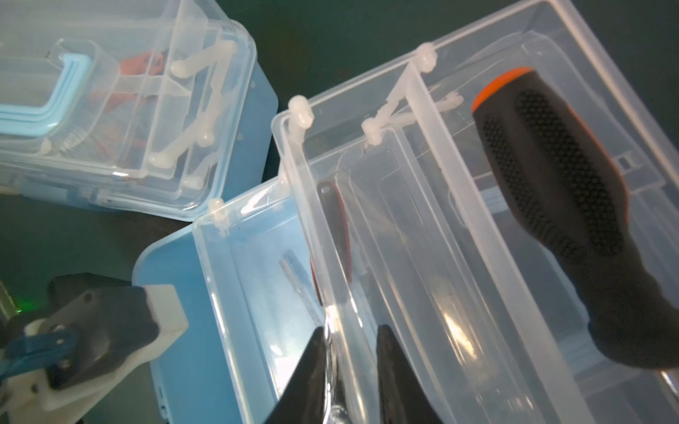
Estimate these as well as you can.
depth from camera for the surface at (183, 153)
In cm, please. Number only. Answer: 17.0
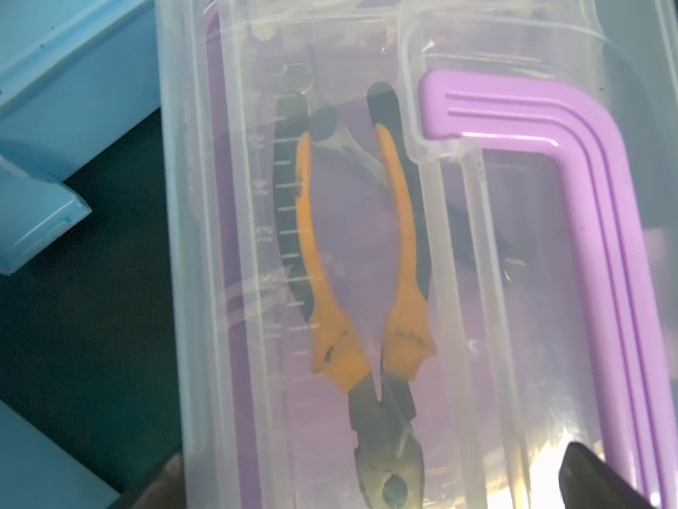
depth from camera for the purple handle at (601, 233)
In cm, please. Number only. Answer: 9.4
